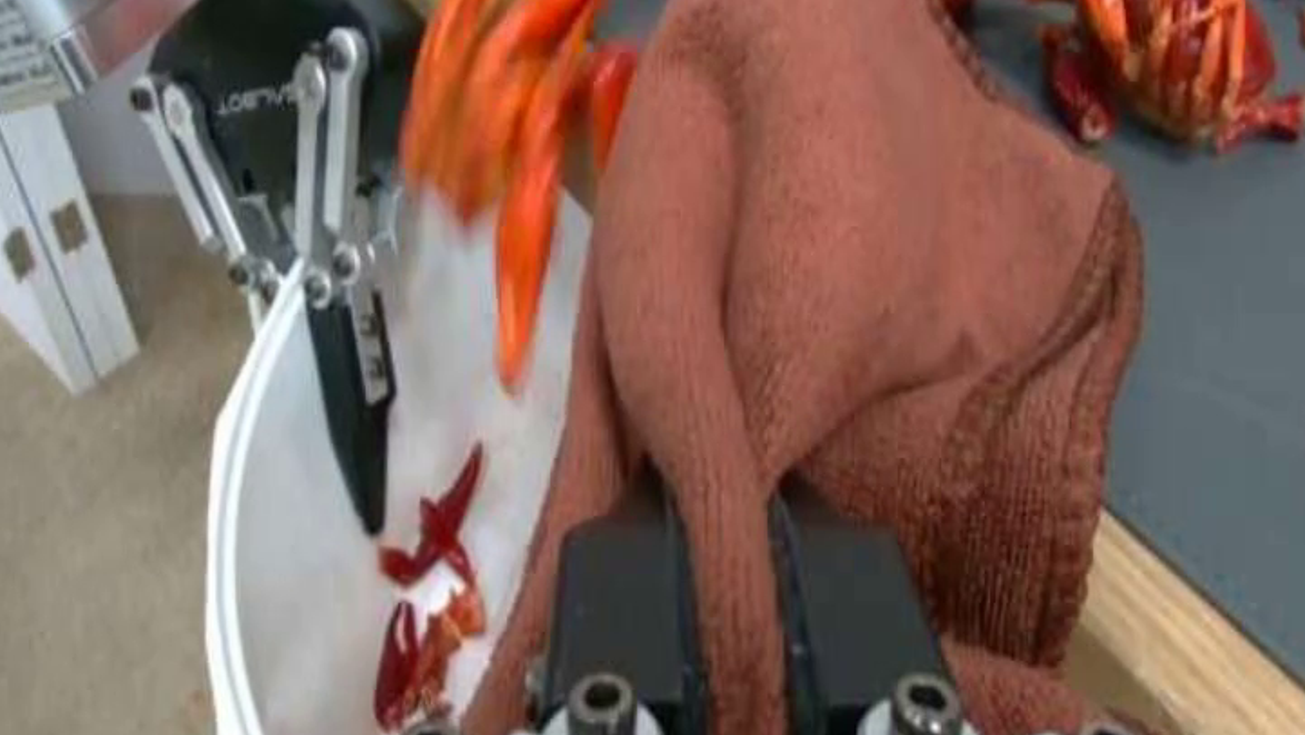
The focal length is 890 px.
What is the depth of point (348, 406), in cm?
28.1
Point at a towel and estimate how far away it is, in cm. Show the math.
Pixel: (864, 279)
Edges: (568, 417), (1091, 549)
Apparent span = √((1091 - 568)² + (549 - 417)²) = 539 px
Real span ≈ 7.9 cm
Depth = focal length · real span / apparent span = 890 · 7.9 / 539 = 13.0 cm
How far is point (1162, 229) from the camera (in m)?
0.206
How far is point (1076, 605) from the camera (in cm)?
13.1
